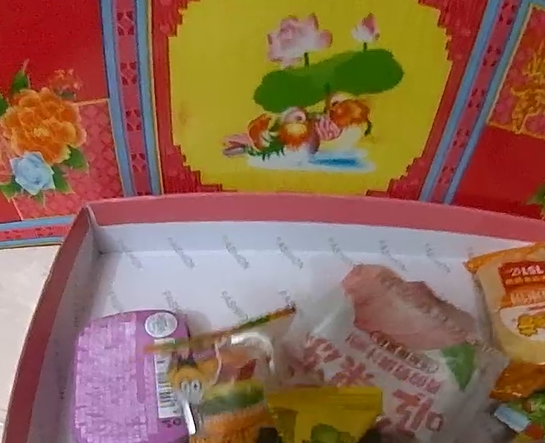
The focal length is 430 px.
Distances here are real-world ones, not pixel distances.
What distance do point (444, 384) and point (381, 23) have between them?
137 mm

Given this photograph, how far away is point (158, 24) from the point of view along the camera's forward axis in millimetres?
149

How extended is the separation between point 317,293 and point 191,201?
0.238ft

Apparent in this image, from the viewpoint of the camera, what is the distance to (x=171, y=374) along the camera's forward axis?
12.5cm

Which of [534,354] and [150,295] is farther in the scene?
[150,295]

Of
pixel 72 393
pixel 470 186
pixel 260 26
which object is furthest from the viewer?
pixel 470 186

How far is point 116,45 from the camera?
15.2 cm

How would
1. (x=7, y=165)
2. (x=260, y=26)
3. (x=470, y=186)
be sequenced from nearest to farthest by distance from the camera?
(x=260, y=26)
(x=7, y=165)
(x=470, y=186)

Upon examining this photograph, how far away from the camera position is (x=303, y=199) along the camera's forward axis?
199 millimetres

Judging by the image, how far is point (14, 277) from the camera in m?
0.19

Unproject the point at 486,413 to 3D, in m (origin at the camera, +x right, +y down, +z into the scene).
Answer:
(0.084, 0.072, 0.136)

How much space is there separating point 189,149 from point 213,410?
0.376 ft

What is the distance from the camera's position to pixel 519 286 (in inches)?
6.65

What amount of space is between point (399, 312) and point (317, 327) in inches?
1.24

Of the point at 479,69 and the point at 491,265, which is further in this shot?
the point at 491,265

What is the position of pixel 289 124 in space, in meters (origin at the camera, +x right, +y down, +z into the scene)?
(0.007, -0.043, 0.182)

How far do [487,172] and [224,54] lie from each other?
13.9cm

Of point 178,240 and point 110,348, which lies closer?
point 110,348

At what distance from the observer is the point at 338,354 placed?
13.4 cm

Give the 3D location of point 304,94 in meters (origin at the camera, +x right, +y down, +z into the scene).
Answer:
(0.012, -0.054, 0.173)

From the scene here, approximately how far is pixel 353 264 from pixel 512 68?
0.12m

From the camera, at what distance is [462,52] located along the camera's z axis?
157 millimetres

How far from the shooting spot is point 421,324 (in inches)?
5.51
